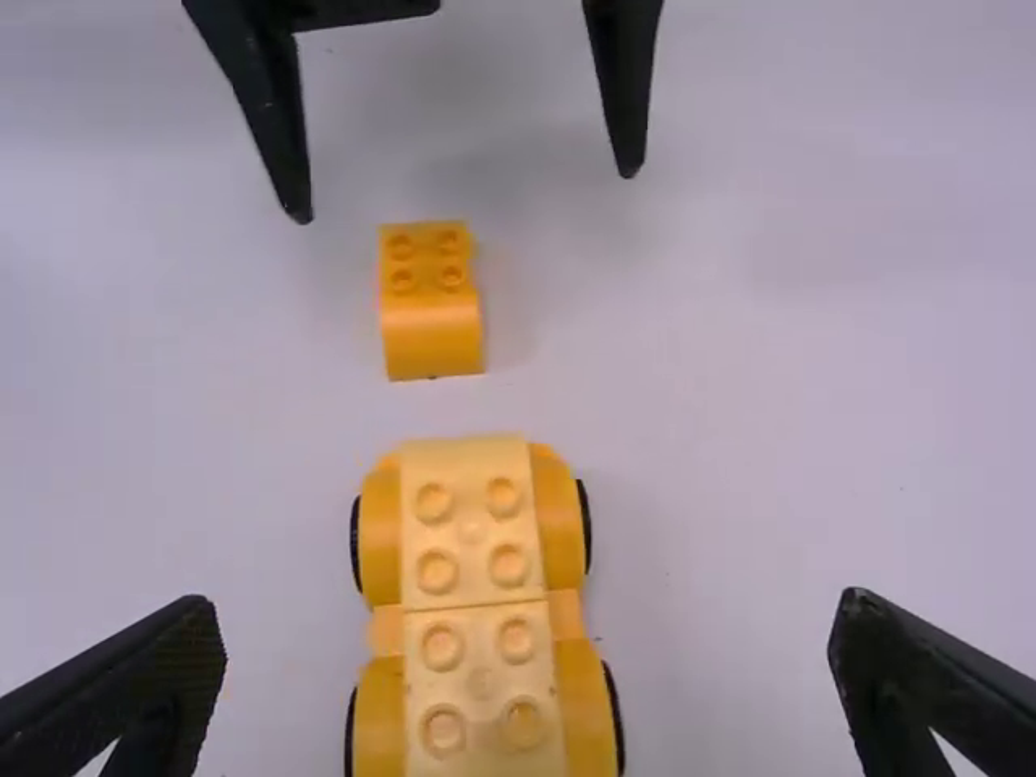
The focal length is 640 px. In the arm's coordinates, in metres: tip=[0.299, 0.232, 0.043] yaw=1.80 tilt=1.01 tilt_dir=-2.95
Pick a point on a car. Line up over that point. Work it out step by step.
Car: at (478, 615)
Where the gripper would land: (516, 674)
Gap right in the picture ≈ -0.009 m
Gap up in the picture ≈ 0.011 m
Picture right, in the arm's axes = (cos(yaw), sin(yaw)) = (cos(1.80), sin(1.80)) = (-0.227, 0.974)
Picture up, in the arm's axes = (-sin(yaw), cos(yaw)) = (-0.974, -0.227)
Move = gap right × picture right + gap up × picture up = -0.009 × (-0.227, 0.974) + 0.011 × (-0.974, -0.227) = (-0.009, -0.011) m
Target = tip + move = (0.299, 0.232) + (-0.009, -0.011) = (0.290, 0.221) m
Distance to move = √((-0.009)² + (-0.011)²) = 0.014 m
Lined up already (within 0.02 m)? 0.014 < 0.02, so yes
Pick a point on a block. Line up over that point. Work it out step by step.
Block: at (433, 309)
Where the gripper would land: (516, 674)
Gap right in the picture ≈ -0.026 m
Gap up in the picture ≈ 0.110 m
Picture right, in the arm's axes = (cos(yaw), sin(yaw)) = (cos(1.80), sin(1.80)) = (-0.227, 0.974)
Picture up, in the arm's axes = (-sin(yaw), cos(yaw)) = (-0.974, -0.227)
Move = gap right × picture right + gap up × picture up = -0.026 × (-0.227, 0.974) + 0.110 × (-0.974, -0.227) = (-0.101, -0.050) m
Target = tip + move = (0.299, 0.232) + (-0.101, -0.050) = (0.198, 0.182) m
Distance to move = √((-0.101)² + (-0.050)²) = 0.113 m
Lined up already (within 0.02 m)? 0.113 ≥ 0.02, so no
